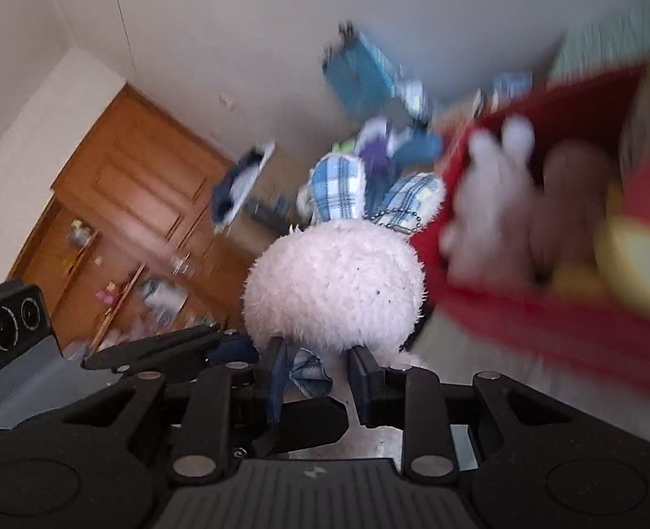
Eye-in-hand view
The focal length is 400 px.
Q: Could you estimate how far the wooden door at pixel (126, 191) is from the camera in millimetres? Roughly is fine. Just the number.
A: 2431
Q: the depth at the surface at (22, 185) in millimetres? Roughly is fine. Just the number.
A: 2200
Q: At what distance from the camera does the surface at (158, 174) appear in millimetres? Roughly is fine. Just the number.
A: 2492
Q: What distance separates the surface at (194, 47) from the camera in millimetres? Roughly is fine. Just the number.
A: 1330
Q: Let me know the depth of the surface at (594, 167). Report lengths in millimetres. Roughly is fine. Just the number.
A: 238
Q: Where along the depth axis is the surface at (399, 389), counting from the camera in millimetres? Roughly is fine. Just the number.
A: 96
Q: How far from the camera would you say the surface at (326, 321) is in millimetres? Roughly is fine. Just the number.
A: 126
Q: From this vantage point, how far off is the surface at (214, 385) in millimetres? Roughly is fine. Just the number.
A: 84
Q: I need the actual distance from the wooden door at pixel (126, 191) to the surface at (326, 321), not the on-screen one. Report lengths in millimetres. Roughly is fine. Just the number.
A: 2695
